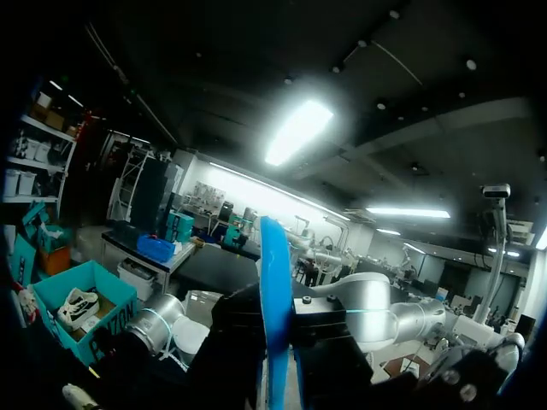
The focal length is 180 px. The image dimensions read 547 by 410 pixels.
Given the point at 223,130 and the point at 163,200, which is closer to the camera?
the point at 163,200

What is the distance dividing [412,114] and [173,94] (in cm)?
383.3

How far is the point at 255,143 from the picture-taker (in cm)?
408.8

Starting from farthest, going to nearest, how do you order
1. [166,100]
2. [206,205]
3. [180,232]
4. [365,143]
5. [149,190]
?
1. [206,205]
2. [166,100]
3. [365,143]
4. [180,232]
5. [149,190]

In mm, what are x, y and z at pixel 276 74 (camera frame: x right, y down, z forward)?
(-81, -1635, 1681)

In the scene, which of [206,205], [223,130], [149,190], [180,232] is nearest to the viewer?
[149,190]

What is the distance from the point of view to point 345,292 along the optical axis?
337 millimetres

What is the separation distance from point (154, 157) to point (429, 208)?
16.577ft

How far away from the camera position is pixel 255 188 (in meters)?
5.393

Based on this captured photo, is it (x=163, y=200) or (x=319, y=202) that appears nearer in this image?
(x=163, y=200)

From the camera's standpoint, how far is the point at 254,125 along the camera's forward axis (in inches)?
127.54

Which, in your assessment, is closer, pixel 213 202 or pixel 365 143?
pixel 365 143

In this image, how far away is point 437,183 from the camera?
2.299m

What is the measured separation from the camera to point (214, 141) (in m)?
4.694

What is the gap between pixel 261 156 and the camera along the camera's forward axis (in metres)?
4.691

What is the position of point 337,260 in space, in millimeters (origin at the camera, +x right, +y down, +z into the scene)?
(529, 467, 1681)

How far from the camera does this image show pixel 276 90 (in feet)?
6.431

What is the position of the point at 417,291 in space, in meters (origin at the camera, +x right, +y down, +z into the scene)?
(2.830, 1.671, 2.759)

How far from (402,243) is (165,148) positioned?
7.909m

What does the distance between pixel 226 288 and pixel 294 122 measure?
1850mm

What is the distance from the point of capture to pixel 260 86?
196.0 centimetres

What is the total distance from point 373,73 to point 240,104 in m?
2.223

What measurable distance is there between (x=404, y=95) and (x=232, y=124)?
3.314 metres
